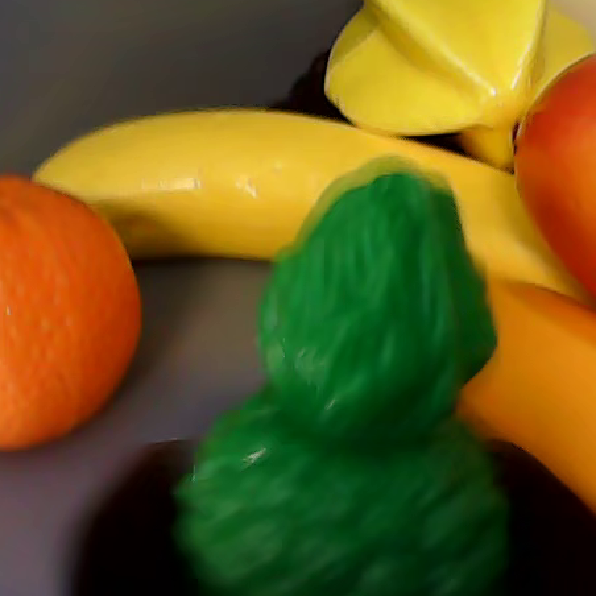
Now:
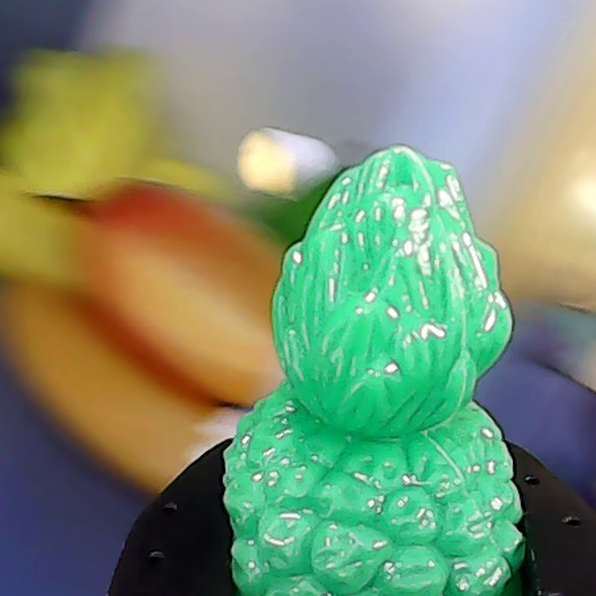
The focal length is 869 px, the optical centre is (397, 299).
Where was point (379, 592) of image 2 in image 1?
moved
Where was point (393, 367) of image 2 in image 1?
moved
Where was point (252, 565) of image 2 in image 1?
moved
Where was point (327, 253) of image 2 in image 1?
moved
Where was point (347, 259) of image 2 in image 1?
moved
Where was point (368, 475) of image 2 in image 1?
moved
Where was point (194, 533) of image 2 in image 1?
on the gripper
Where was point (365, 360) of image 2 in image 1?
moved
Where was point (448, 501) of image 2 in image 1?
moved
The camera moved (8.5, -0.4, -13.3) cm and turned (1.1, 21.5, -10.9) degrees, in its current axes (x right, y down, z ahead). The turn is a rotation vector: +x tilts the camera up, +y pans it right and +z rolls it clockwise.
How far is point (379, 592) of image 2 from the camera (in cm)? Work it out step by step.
Match in image 1: it moved, so can't triangulate
Estimated depth ≈ 9.4 cm
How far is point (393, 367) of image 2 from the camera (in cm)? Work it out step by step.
Match in image 1: it moved, so can't triangulate
Estimated depth ≈ 9.5 cm
